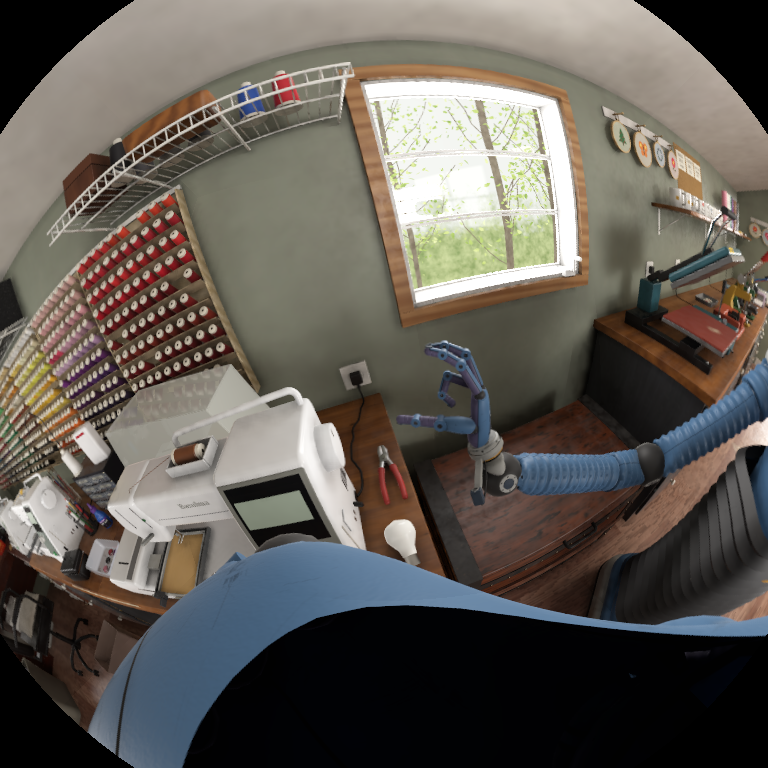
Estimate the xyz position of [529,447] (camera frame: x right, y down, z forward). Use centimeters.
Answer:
(50.8, 22.2, 85.5)

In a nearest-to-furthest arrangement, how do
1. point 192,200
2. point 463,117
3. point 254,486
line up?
point 254,486 → point 192,200 → point 463,117

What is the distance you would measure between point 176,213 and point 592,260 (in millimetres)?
1403

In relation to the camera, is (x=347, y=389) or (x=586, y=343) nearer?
(x=347, y=389)

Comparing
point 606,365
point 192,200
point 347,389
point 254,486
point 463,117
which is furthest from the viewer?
point 463,117

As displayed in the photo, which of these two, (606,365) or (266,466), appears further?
(606,365)

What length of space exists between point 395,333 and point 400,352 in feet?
0.221

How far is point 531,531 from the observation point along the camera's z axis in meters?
0.617

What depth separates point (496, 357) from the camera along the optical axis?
3.104ft

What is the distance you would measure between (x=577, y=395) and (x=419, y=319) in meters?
1.011

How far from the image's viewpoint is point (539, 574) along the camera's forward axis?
865 mm

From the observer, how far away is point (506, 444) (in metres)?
0.896

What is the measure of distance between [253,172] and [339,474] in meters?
0.744

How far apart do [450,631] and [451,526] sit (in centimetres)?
79.4

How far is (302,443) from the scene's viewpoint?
1.138 feet

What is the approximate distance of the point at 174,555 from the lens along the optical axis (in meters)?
0.420

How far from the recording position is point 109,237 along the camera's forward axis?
39.7 centimetres

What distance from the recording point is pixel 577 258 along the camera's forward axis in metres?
0.726

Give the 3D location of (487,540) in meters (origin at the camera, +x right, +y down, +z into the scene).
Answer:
(0.285, 0.431, 0.639)

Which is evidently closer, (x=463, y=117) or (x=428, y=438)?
(x=428, y=438)

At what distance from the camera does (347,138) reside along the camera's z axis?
1.636 feet

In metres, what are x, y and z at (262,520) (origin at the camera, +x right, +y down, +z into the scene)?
(-0.171, 0.192, 0.330)

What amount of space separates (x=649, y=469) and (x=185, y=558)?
111.3cm
